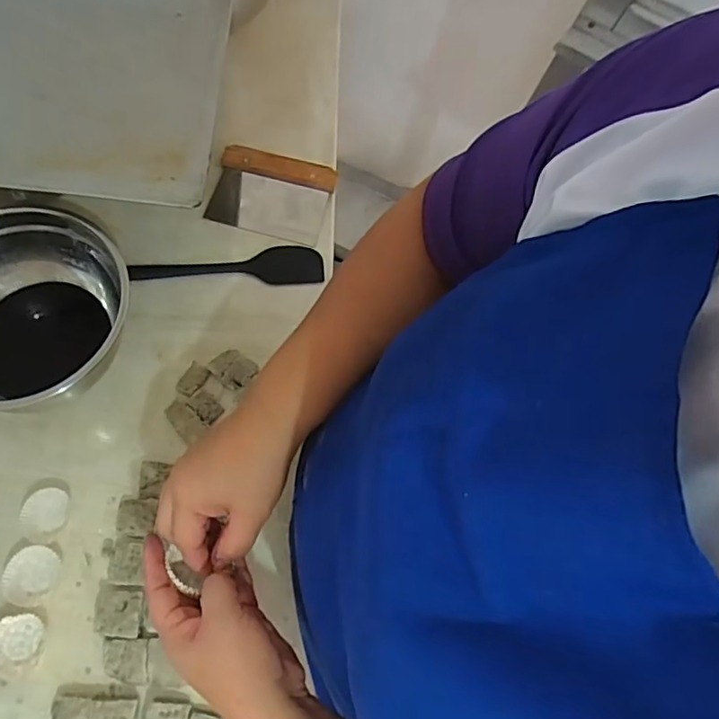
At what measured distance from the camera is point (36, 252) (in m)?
0.543

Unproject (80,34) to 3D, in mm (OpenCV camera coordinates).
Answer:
(-299, -346, 557)

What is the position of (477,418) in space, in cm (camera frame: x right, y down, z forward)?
(4.5, 2.3, 24.0)

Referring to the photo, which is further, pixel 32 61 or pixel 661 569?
pixel 32 61

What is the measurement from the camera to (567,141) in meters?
0.259

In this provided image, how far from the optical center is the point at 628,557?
0.647 feet

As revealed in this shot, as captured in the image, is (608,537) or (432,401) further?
(432,401)

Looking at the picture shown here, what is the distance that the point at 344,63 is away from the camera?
115.4 centimetres

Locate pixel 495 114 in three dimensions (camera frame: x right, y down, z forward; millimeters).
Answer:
(296, -565, 1362)

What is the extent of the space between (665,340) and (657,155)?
7.2 cm

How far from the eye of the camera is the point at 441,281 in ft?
1.340

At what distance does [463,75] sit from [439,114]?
0.351 feet

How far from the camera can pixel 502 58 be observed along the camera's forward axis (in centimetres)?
121.8

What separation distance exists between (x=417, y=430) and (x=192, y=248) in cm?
49.2

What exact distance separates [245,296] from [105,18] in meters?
0.347

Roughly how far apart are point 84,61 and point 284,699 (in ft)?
1.981

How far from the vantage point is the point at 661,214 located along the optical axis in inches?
8.51

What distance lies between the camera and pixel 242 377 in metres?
0.604

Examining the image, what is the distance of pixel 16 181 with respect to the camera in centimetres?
49.3

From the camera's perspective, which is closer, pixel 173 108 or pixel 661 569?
pixel 661 569

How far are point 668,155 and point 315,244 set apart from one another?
0.506 metres

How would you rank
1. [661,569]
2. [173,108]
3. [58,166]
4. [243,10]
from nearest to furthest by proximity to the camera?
[661,569]
[58,166]
[173,108]
[243,10]

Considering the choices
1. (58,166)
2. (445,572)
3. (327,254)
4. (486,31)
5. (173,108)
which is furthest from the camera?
(486,31)
